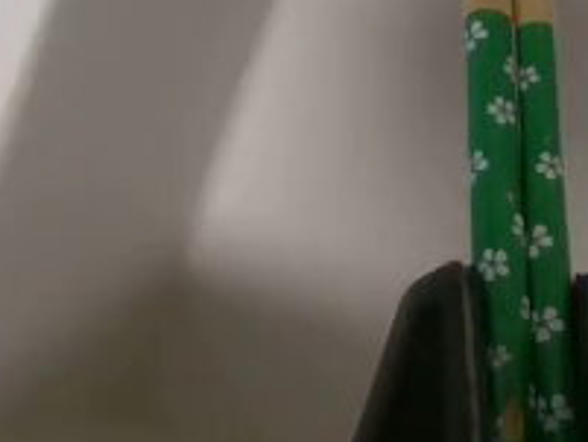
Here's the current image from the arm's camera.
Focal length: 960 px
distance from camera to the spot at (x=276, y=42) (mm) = 346
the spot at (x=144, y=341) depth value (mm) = 343
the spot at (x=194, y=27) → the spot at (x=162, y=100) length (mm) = 27
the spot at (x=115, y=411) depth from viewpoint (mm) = 329
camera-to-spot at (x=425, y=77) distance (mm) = 330
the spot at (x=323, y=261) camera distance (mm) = 333
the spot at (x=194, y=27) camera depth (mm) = 328
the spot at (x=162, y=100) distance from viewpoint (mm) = 324
